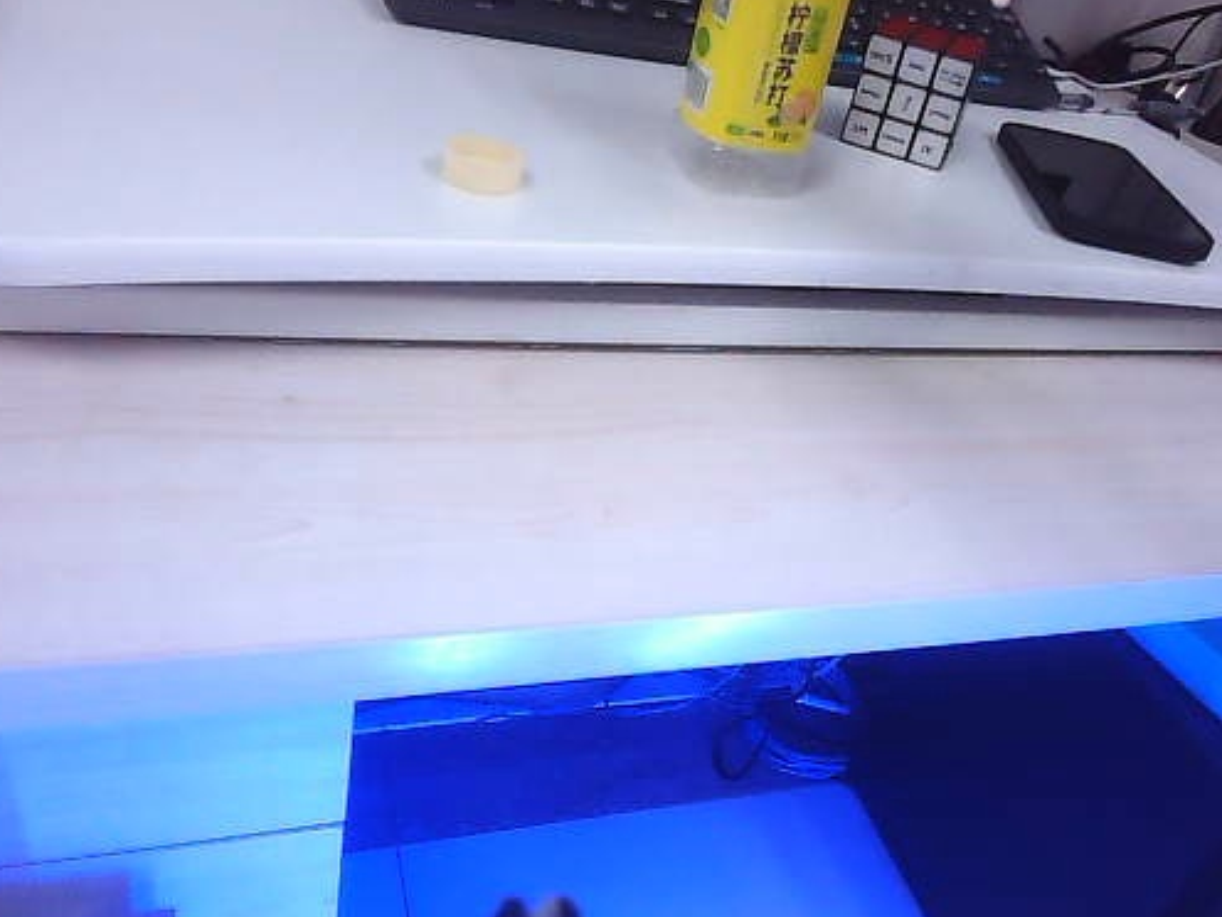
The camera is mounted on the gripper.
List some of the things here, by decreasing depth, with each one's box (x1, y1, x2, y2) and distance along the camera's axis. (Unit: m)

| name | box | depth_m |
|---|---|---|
| black smartphone | [995, 123, 1212, 264] | 0.602 |
| rubik's cube | [840, 20, 985, 170] | 0.601 |
| beige tape roll | [441, 133, 525, 195] | 0.464 |

